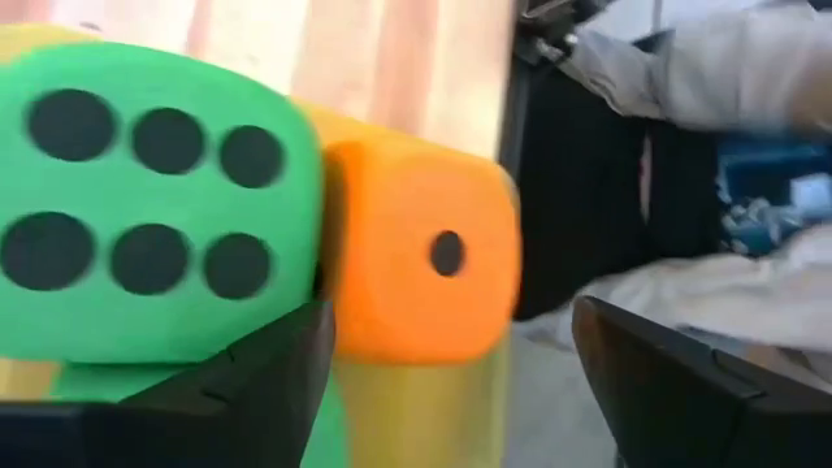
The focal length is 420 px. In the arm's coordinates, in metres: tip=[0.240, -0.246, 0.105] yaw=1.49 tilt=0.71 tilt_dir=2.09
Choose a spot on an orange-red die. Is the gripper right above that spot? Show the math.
Orange-red die: at (421, 260)
Spot straight below the gripper: (393, 299)
Offset right in the image ~ 0.011 m
Offset up in the image ~ 0.012 m
Image right, in the arm's axes = (cos(yaw), sin(yaw)) = (cos(1.49), sin(1.49)) = (0.081, 0.997)
Image up, in the arm's axes = (-sin(yaw), cos(yaw)) = (-0.997, 0.081)
Move = offset right * image right + offset up * image up = 0.011 * (0.081, 0.997) + 0.012 * (-0.997, 0.081) = (-0.011, 0.012) m
New position = tip + move = (0.240, -0.246) + (-0.011, 0.012) = (0.229, -0.234) m
Distance to move = sqrt((-0.011)**2 + 0.012**2) = 0.016 m
Lined up (within 0.02 m)? 0.016 < 0.02, so yes
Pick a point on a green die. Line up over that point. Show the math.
Green die: at (150, 213)
Spot straight below the gripper: (393, 299)
Offset right in the image ~ -0.067 m
Offset up in the image ~ 0.025 m
Image right, in the arm's axes = (cos(yaw), sin(yaw)) = (cos(1.49), sin(1.49)) = (0.081, 0.997)
Image up, in the arm's axes = (-sin(yaw), cos(yaw)) = (-0.997, 0.081)
Move = offset right * image right + offset up * image up = -0.067 * (0.081, 0.997) + 0.025 * (-0.997, 0.081) = (-0.030, -0.065) m
New position = tip + move = (0.240, -0.246) + (-0.030, -0.065) = (0.210, -0.311) m
Distance to move = sqrt((-0.030)**2 + (-0.065)**2) = 0.072 m
Lined up before moving (within 0.02 m)? 0.072 >= 0.02, so no
